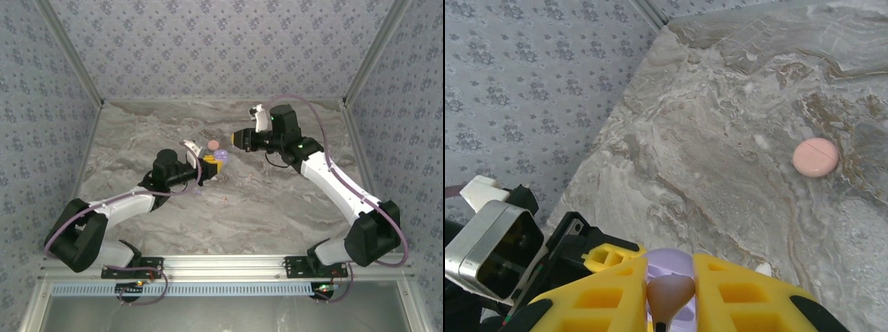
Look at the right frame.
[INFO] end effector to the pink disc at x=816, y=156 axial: 0.222 m
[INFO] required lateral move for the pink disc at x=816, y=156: right
